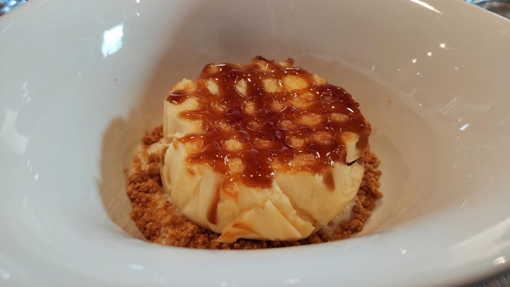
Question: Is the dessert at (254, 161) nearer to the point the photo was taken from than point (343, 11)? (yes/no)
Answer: Yes.

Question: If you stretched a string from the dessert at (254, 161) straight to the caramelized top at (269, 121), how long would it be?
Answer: approx 2.6 cm

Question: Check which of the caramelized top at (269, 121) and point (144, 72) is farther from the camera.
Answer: Looks like point (144, 72).

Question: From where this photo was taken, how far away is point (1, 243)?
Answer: 11.4 cm.

